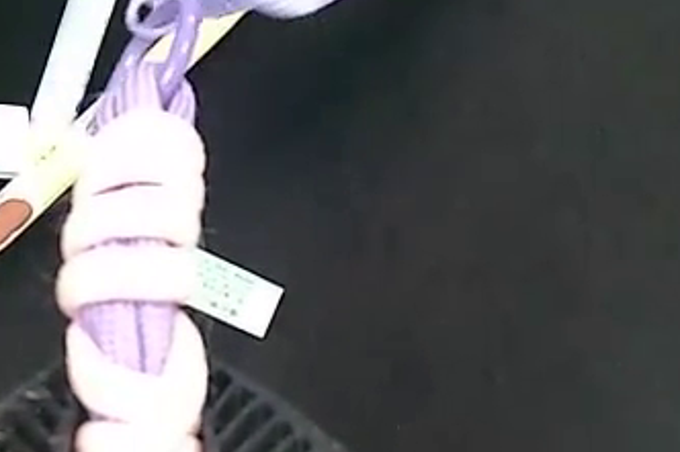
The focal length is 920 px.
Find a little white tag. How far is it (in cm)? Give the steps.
Pixel: (234, 289)
Edges: (219, 319), (245, 268)
Apparent size = √((245 - 219)² + (319 - 268)²) = 57 px
True size ≈ 1.7 cm
Distance from the camera = focal length × true size / apparent size = 920 × 1.7 / 57 = 27.4 cm
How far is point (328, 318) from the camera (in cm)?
28.1
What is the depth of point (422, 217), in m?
0.285
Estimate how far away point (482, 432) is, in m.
0.297
